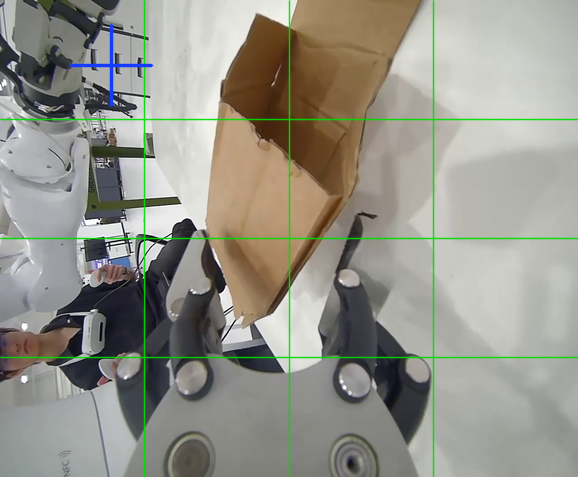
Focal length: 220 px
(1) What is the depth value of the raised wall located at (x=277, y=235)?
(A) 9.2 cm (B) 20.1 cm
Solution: (A)
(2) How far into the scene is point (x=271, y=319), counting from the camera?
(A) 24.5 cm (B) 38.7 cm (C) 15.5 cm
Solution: (A)
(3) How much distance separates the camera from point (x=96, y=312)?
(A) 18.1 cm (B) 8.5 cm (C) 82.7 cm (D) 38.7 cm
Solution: (C)
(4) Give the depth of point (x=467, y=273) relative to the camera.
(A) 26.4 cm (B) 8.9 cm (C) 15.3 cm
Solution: (B)
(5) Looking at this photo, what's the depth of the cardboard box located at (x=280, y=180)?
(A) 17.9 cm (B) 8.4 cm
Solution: (B)
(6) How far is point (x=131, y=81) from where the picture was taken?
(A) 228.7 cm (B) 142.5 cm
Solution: (B)
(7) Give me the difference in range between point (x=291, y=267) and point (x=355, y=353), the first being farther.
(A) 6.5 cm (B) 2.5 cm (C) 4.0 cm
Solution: (B)
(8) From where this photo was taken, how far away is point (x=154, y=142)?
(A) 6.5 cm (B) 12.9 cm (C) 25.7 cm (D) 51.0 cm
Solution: (D)
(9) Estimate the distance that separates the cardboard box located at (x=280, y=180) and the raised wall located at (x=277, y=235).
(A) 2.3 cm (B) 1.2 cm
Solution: (A)
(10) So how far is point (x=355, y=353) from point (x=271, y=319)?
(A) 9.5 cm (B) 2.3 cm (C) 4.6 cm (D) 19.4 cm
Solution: (D)
